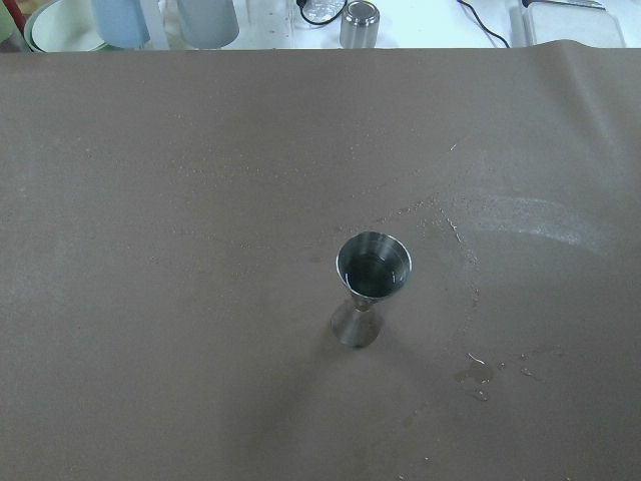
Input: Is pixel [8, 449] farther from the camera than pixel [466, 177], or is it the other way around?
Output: pixel [466, 177]
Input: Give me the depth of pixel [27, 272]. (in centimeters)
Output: 40.3
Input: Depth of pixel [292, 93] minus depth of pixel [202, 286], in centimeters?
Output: 11.7
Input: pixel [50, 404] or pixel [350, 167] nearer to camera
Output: pixel [50, 404]
